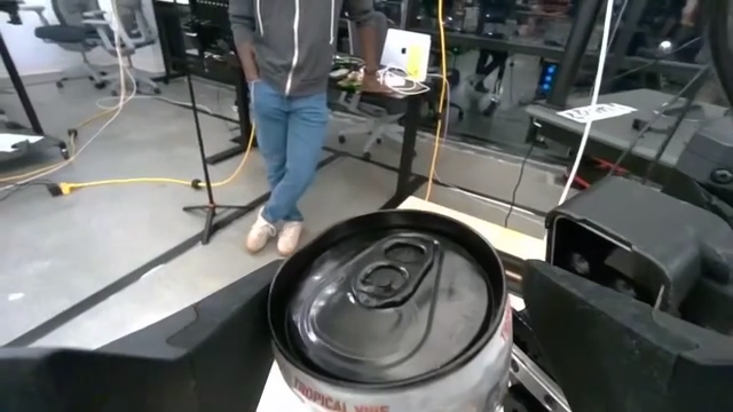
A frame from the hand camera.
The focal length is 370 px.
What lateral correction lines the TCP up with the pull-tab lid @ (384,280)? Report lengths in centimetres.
Left: 0.6 cm.
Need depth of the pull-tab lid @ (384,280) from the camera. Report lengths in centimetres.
Around 9.7 cm.
